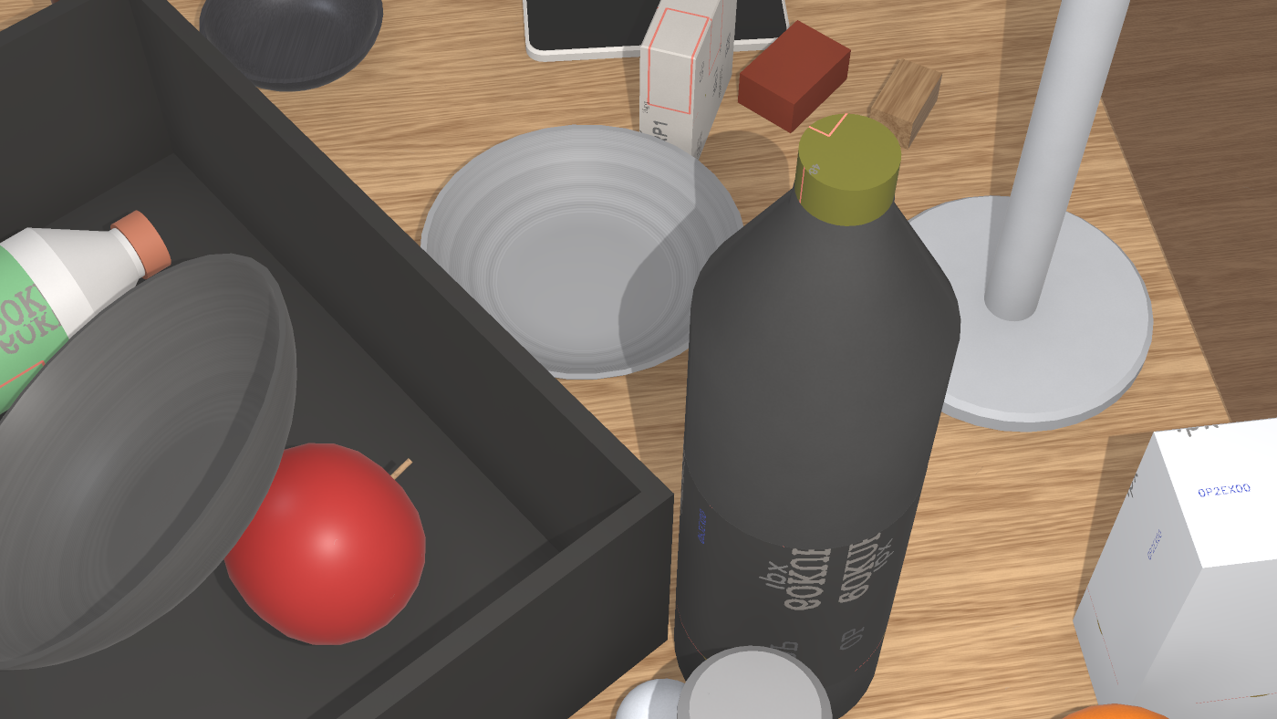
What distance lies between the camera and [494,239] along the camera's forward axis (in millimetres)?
908

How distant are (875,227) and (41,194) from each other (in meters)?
0.508

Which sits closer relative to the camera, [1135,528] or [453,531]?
[1135,528]

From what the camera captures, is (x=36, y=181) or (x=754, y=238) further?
(x=36, y=181)

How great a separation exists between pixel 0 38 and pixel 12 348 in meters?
0.141

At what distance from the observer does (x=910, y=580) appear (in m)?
0.808

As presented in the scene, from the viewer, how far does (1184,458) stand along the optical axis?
0.667 meters

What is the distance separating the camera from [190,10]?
39.74 inches

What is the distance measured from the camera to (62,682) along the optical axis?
77.3 centimetres

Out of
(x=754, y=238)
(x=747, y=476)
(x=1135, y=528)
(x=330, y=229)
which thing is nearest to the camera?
(x=754, y=238)

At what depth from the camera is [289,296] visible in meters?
0.892

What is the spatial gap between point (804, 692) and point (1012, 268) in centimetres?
28.8

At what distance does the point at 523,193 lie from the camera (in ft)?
3.016

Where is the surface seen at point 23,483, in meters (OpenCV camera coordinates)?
(-0.261, 0.052, 0.783)

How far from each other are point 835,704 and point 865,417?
0.711ft

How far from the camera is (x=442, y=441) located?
84.4cm

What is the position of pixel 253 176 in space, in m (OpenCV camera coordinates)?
(-0.180, -0.085, 0.859)
